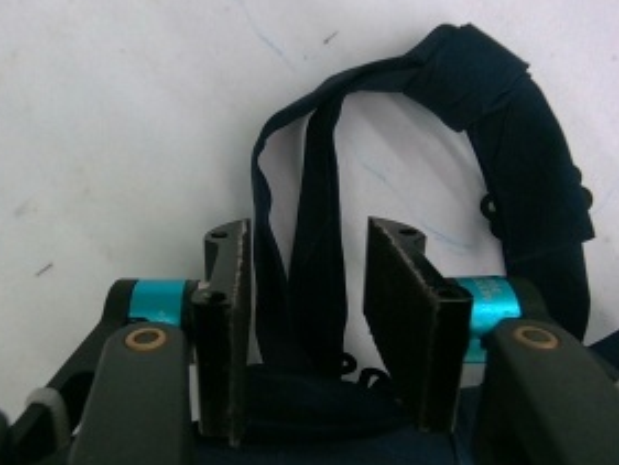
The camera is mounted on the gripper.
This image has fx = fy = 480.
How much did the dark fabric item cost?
Can't tell from the photo.
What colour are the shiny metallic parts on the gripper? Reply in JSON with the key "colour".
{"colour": "turquoise"}
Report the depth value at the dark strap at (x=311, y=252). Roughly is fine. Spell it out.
Ninety-seven millimetres
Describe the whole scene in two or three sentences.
A gripper with two dark jaws reaches in from the bottom of the view, above a pale surface with a few faint marks. A dark navy fabric item with looped straps lies on the surface, partly between and behind the jaws.
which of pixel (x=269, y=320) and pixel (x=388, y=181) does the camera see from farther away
Pixel (x=388, y=181)
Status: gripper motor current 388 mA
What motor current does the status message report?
The reported gripper motor current is 388 mA.
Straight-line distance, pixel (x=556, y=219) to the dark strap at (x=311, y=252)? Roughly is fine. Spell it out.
Fifty-four millimetres
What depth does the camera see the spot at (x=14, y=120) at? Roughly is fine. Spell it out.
One hundred seven millimetres
